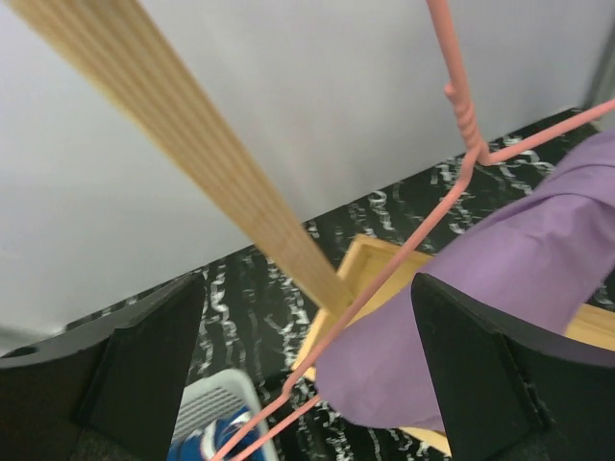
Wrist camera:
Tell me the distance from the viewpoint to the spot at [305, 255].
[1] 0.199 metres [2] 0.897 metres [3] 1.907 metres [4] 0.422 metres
[4]
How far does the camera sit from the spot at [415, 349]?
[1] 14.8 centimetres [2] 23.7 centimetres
[2]
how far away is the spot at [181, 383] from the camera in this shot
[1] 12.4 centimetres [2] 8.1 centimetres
[1]
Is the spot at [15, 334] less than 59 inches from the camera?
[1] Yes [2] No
[1]
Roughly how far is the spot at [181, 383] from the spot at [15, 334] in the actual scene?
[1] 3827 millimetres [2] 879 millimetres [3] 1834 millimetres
[2]
